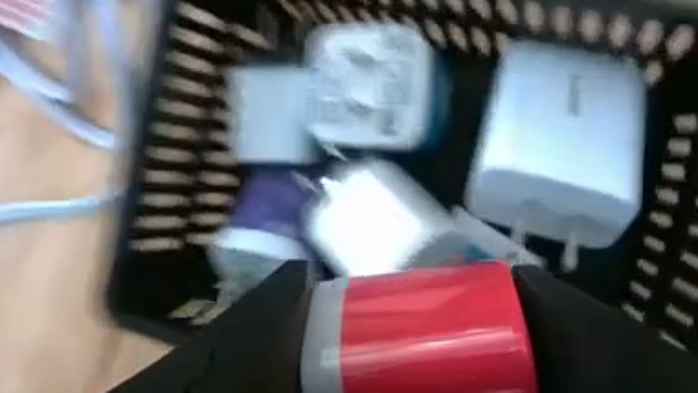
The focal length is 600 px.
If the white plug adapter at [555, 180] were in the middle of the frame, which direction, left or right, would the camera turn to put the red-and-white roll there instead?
Left

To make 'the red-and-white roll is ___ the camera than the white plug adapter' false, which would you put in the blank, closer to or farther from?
Farther from

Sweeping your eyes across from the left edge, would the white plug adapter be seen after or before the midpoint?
After

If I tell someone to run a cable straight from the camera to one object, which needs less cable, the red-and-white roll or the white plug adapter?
The red-and-white roll

